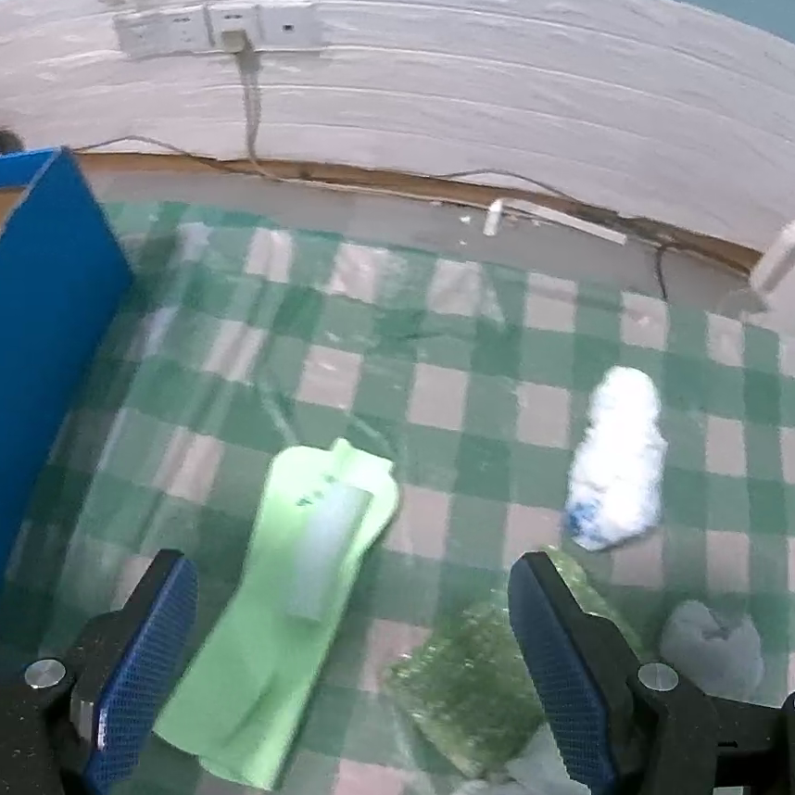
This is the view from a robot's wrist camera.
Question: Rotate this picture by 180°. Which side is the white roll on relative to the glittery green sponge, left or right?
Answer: left

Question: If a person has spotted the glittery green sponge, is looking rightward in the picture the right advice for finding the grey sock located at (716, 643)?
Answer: yes

